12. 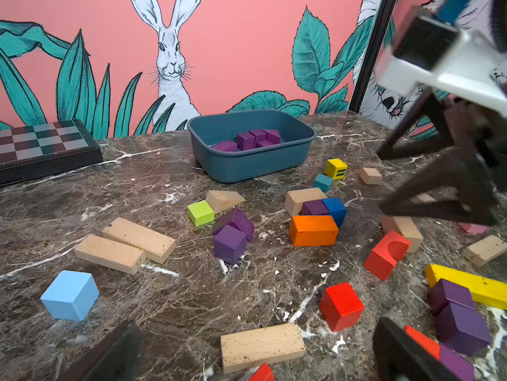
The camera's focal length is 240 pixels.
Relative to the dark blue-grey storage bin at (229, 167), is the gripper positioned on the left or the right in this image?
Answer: right
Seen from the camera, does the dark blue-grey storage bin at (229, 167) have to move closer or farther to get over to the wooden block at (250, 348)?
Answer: closer
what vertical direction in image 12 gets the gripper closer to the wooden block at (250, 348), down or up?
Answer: down
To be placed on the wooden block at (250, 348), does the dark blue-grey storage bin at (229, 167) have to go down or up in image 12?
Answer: down
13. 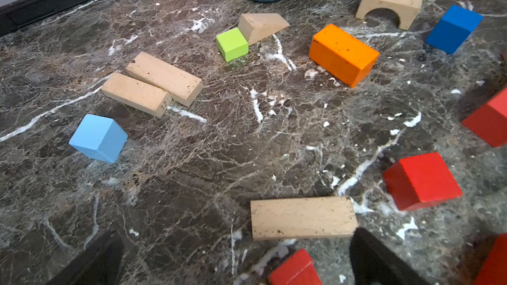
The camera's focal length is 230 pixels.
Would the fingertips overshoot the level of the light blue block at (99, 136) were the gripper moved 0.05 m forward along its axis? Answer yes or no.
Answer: no
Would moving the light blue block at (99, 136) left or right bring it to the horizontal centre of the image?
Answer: right
